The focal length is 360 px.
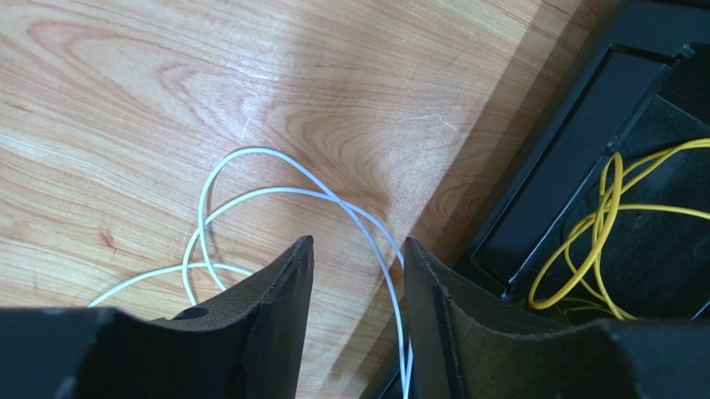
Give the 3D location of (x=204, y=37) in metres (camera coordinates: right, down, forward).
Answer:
(-0.059, -0.062, 0.134)

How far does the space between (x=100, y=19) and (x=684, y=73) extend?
209 millimetres

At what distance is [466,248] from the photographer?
149 millimetres

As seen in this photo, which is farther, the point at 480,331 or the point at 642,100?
the point at 642,100

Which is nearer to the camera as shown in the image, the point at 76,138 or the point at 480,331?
the point at 480,331

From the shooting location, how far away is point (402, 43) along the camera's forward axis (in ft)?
0.469

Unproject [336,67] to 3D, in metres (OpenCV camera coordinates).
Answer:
(-0.009, -0.054, 0.144)

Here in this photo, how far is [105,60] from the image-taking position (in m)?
0.134

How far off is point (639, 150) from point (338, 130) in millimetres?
141

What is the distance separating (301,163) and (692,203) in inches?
7.73

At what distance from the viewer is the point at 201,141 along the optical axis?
0.149m

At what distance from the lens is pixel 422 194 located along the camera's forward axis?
0.169m

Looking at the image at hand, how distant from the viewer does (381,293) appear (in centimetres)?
18.9

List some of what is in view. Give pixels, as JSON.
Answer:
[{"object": "yellow cable", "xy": [596, 241]}, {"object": "white cable", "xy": [249, 195]}]

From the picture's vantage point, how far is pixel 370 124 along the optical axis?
6.06 inches

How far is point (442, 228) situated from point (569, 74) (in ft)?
0.276

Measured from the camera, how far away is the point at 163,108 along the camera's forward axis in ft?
0.467
